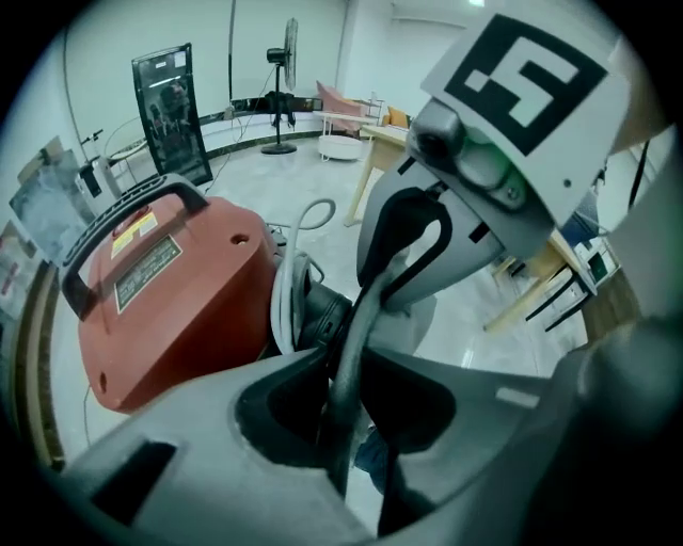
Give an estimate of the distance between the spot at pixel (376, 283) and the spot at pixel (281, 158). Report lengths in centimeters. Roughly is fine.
Around 179 cm, point to point.
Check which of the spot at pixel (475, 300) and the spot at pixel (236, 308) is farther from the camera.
The more distant is the spot at pixel (475, 300).
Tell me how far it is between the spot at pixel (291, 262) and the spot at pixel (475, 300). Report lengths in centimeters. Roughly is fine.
About 89 cm apart.
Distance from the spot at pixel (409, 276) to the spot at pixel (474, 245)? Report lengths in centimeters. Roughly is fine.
Just about 5 cm.
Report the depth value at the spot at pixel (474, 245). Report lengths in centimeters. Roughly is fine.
The spot at pixel (474, 245) sits about 8 cm away.
